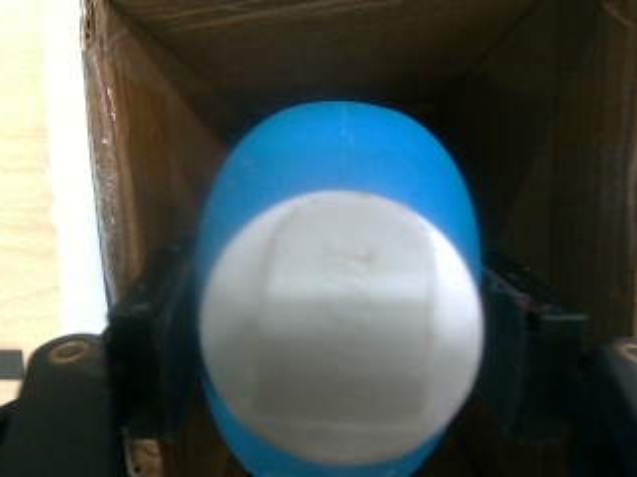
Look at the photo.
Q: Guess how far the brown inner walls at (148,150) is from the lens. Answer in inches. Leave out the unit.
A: 3.6
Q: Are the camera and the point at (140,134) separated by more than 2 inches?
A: Yes.
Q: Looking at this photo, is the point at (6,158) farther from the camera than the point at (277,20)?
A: Yes.
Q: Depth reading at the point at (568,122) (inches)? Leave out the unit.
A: 3.9
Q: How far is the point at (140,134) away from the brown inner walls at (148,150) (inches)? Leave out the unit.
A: 0.2
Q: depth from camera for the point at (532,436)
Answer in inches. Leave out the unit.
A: 3.0
